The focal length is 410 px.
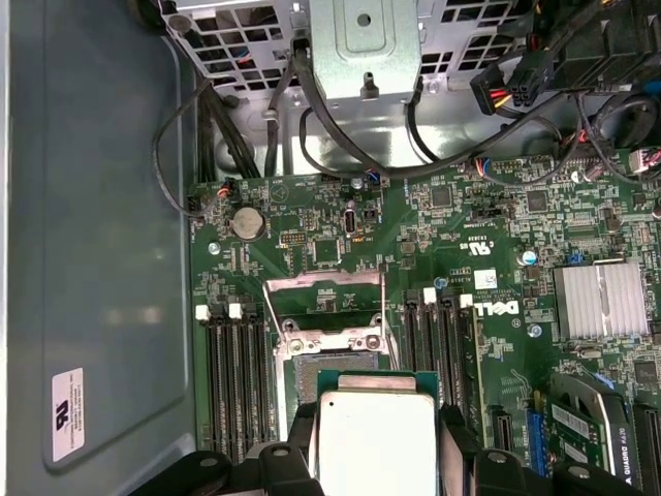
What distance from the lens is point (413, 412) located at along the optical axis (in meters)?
0.144

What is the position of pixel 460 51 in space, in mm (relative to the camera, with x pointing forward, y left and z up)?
(244, -79, 123)

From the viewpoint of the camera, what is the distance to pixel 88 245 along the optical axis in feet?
0.546

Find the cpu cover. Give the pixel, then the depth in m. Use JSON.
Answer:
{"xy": [351, 278], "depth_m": 0.248}

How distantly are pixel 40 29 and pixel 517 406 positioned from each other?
291mm

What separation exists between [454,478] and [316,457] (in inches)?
2.01

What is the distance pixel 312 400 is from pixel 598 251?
0.643ft

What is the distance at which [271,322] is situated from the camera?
0.843 feet

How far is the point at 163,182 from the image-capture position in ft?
0.764

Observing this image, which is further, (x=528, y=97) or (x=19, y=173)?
(x=528, y=97)

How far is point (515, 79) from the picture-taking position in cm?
17.4

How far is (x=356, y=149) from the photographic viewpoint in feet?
0.705

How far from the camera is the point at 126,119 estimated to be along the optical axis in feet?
0.668

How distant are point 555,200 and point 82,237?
0.256 m

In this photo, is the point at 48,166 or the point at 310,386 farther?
the point at 310,386

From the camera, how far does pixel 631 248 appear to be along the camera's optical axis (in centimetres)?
24.5

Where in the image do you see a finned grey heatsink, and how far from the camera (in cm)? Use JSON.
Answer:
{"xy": [602, 301], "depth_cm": 23.4}

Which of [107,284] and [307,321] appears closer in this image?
[107,284]

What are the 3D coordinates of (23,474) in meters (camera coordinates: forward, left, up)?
(0.129, 0.097, -0.070)
